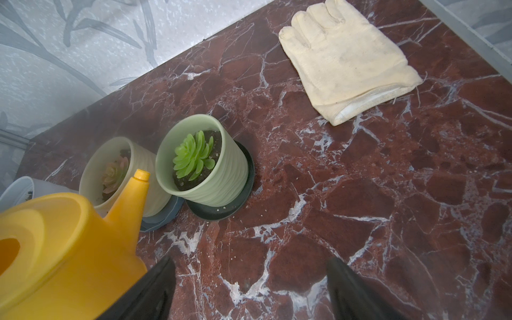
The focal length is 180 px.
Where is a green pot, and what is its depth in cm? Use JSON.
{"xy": [221, 187], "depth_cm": 22.5}
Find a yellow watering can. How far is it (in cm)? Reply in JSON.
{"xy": [70, 262], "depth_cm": 12.4}
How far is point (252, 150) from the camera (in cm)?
30.6
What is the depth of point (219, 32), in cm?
45.8
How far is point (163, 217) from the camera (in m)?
0.311
